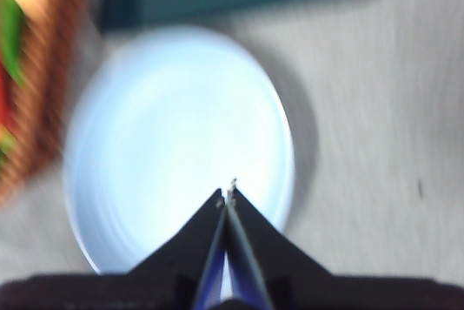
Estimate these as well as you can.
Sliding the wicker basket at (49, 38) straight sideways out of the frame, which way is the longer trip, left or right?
right

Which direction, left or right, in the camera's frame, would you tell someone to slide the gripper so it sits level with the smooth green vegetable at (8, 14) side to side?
left

